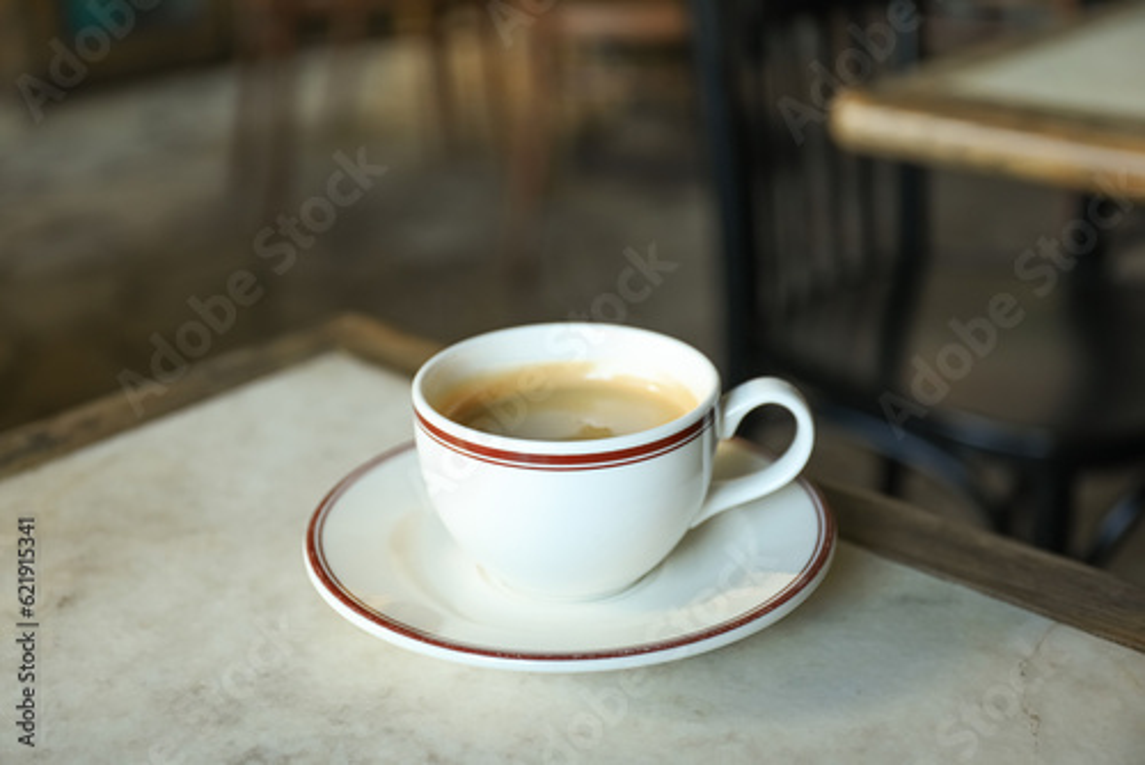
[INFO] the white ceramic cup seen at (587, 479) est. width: 75 mm
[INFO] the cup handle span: 49 mm
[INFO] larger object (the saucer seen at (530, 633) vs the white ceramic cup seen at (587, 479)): The saucer
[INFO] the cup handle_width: 28 mm
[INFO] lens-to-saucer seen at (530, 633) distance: 544 mm
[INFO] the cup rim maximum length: 81 mm
